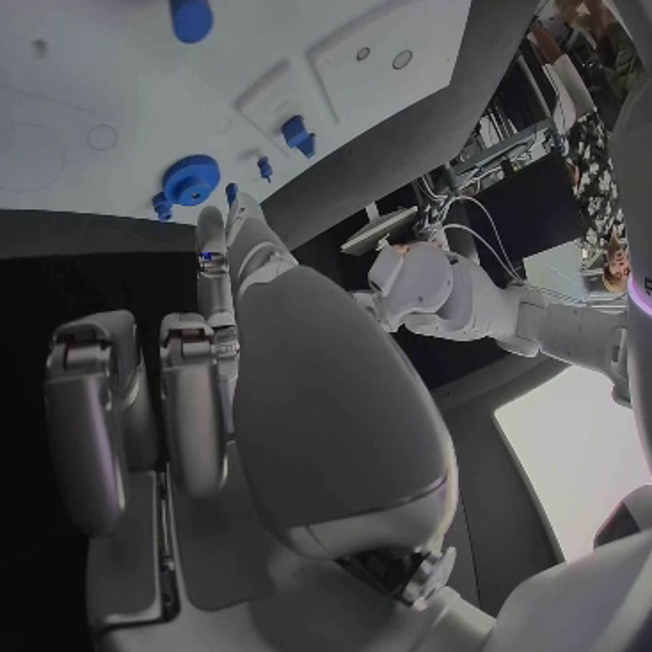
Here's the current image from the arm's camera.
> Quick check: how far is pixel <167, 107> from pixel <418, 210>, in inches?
About 75.2 in.
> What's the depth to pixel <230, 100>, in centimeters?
About 13.9 cm.
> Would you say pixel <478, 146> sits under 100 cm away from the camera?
Nope.
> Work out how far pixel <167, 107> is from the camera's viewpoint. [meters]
About 0.112 m.
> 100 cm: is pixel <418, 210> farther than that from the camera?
Yep.
